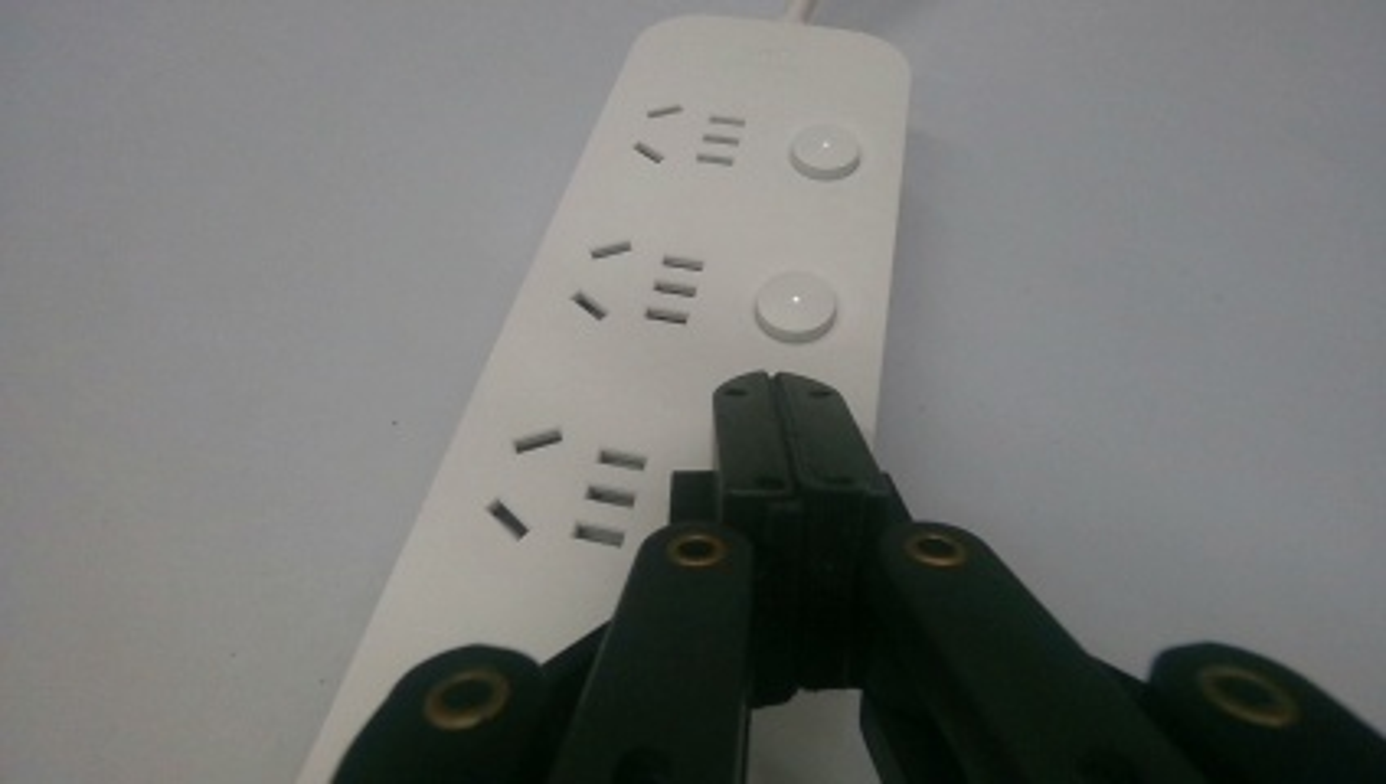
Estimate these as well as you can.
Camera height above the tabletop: 13.4 cm
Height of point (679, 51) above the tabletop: 3.2 cm
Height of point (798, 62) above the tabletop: 3.2 cm
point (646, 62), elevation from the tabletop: 3.2 cm
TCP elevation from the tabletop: 3.3 cm
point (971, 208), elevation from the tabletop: 0.0 cm
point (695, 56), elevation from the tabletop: 3.2 cm
